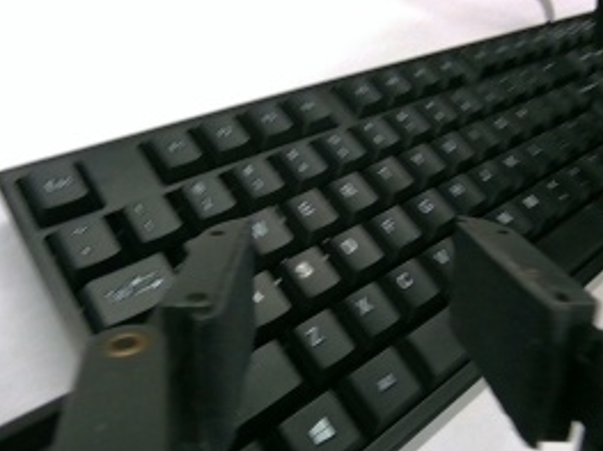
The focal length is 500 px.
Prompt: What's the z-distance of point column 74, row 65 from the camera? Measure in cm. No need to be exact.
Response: 21 cm

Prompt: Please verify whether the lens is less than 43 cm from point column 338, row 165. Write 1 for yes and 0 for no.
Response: 1

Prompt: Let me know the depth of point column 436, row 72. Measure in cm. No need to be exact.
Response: 23 cm

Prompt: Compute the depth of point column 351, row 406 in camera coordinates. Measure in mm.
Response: 136 mm

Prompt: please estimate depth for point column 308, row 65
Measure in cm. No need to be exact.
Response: 25 cm

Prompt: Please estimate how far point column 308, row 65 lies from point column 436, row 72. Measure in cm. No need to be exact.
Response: 6 cm

